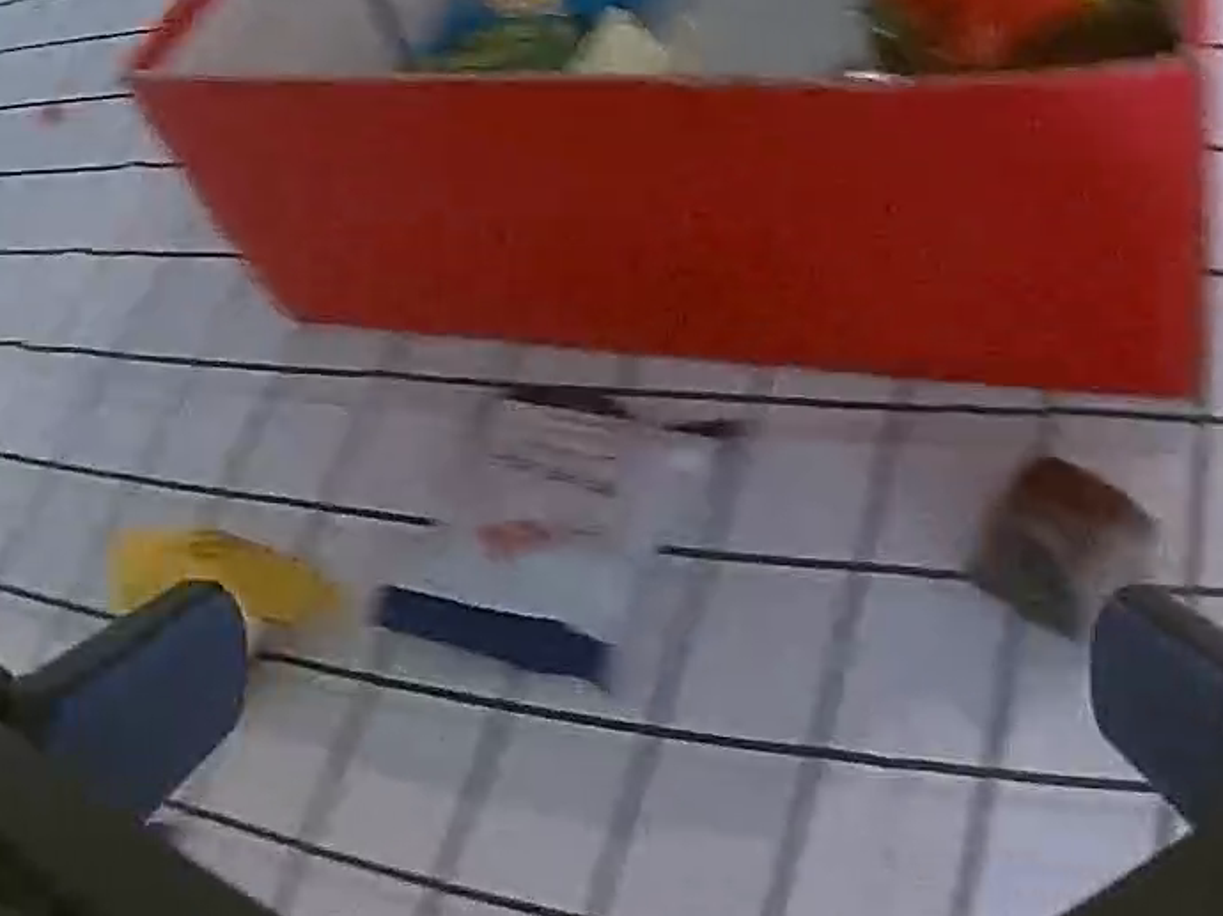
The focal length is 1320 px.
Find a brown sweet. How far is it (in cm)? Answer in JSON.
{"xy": [1067, 546], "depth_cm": 26.3}
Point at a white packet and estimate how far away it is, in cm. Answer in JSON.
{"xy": [553, 537], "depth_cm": 31.1}
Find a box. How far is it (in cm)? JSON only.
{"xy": [704, 218], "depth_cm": 30.3}
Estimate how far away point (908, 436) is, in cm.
32.5
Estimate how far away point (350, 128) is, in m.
0.316
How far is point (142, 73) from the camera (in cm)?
33.6
